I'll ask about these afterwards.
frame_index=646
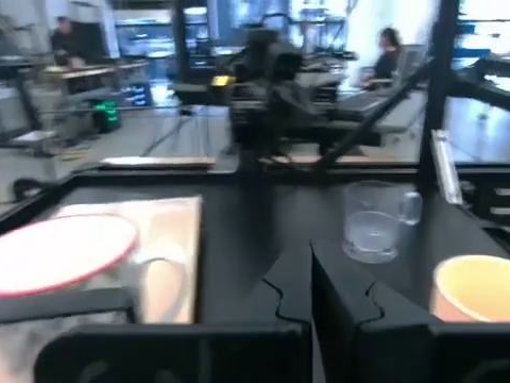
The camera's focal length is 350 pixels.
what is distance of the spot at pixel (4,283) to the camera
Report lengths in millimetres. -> 169 millimetres
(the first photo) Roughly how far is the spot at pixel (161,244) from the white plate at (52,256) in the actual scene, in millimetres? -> 224 millimetres
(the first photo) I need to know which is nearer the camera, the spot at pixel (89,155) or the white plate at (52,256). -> the white plate at (52,256)
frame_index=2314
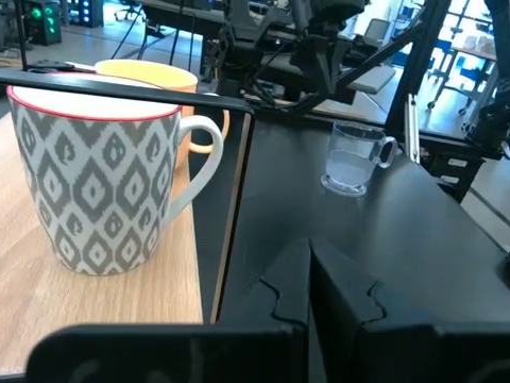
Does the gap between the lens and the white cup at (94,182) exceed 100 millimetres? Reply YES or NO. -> YES
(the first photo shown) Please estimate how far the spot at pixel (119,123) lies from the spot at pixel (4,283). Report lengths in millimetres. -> 5548 millimetres
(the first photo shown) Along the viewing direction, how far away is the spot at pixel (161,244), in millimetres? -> 414 millimetres
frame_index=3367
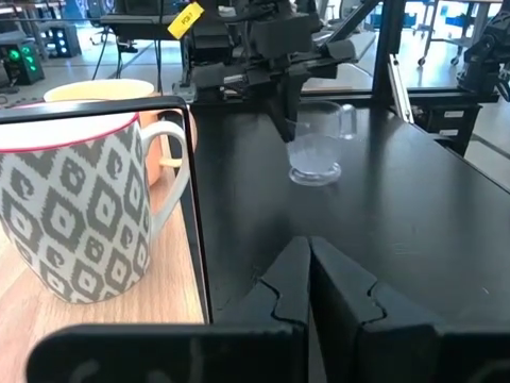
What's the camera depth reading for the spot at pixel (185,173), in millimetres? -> 232 millimetres
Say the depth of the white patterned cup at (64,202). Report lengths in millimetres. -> 174 millimetres
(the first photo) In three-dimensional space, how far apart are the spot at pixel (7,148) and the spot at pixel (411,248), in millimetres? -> 4945 millimetres
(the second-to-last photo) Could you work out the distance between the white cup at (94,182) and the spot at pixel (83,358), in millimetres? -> 158 millimetres
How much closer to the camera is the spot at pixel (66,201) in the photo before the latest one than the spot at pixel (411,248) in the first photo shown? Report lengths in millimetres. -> 272 millimetres
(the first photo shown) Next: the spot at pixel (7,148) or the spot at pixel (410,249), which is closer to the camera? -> the spot at pixel (410,249)
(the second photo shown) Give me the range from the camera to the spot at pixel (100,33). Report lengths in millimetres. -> 5006 millimetres
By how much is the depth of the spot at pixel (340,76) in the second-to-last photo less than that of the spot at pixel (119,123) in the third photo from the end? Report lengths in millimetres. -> 4554 millimetres
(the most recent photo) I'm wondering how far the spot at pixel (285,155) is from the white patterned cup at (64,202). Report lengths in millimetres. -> 363 millimetres
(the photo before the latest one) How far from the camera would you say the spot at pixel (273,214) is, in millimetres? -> 397 millimetres
